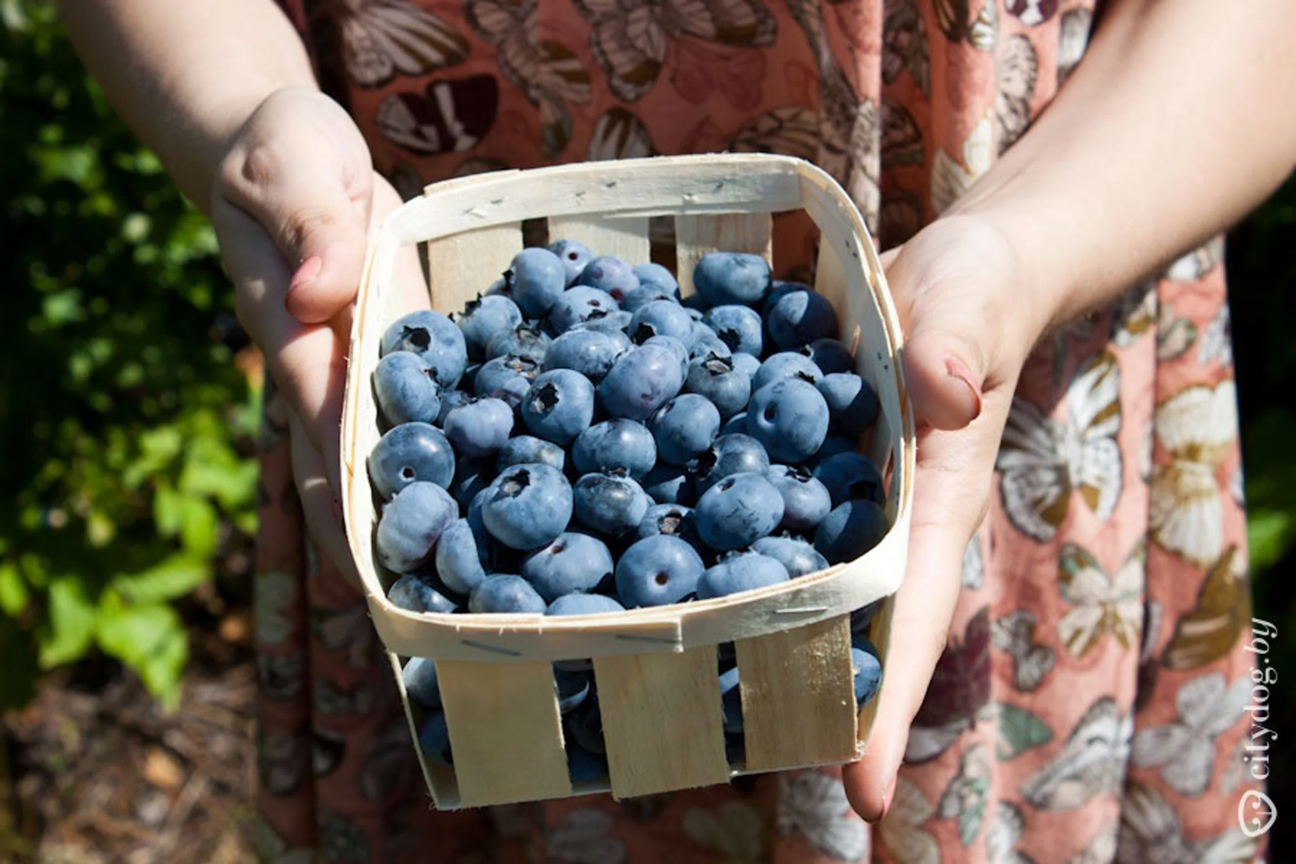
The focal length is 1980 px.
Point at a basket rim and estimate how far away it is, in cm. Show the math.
Position in the image: (648, 619)
Edges: (446, 654), (854, 208)
Span in pixels = √((854 − 446)² + (654 − 208)²) = 604 px
Actual span ≈ 11.8 cm
Distance from the camera = focal length × actual span ÷ span in pixels = 1980 × 11.8 ÷ 604 = 38.7 cm
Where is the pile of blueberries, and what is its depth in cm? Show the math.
Position in the image: (617, 457)
Edges: (376, 496), (878, 411)
Span in pixels = √((878 − 376)² + (496 − 411)²) = 509 px
Actual span ≈ 11.2 cm
Distance from the camera = focal length × actual span ÷ span in pixels = 1980 × 11.2 ÷ 509 = 43.6 cm
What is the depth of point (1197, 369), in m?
0.549
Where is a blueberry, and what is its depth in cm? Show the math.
Position in the image: (568, 565)
Edges: (524, 578), (611, 553)
Span in pixels = √((611 − 524)² + (578 − 553)²) = 91 px
Actual span ≈ 1.9 cm
Distance from the camera = focal length × actual span ÷ span in pixels = 1980 × 1.9 ÷ 91 = 41.3 cm
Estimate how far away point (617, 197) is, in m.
0.481
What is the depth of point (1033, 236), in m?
0.472
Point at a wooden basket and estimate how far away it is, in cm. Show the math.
Position in the image: (664, 636)
Edges: (632, 159), (643, 792)
Span in pixels = √((643 − 632)² + (792 − 159)²) = 633 px
Actual span ≈ 12.9 cm
Distance from the camera = focal length × actual span ÷ span in pixels = 1980 × 12.9 ÷ 633 = 40.4 cm
